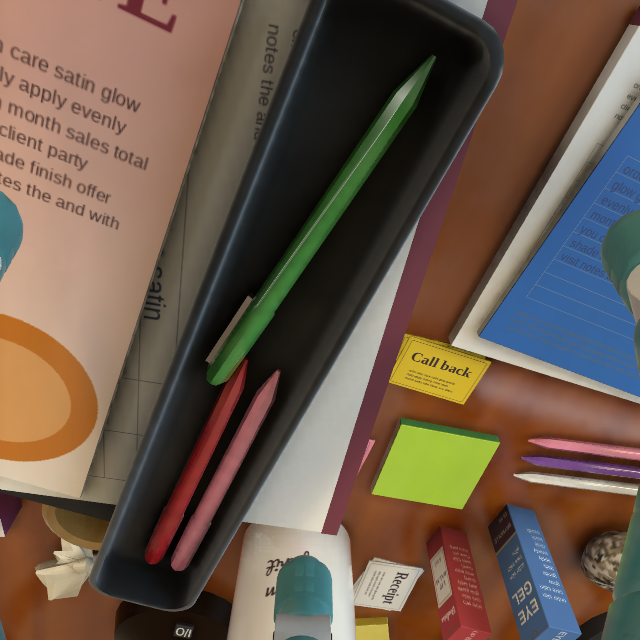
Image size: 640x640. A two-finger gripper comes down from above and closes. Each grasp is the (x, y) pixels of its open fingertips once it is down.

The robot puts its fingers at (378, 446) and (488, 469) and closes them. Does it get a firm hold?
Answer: Yes

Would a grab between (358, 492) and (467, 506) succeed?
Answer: No

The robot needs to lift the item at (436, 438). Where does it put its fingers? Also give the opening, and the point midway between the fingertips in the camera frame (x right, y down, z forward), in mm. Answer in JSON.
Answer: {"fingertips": [[374, 453], [486, 473]], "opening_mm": 90, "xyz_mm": [85, 110, 418]}

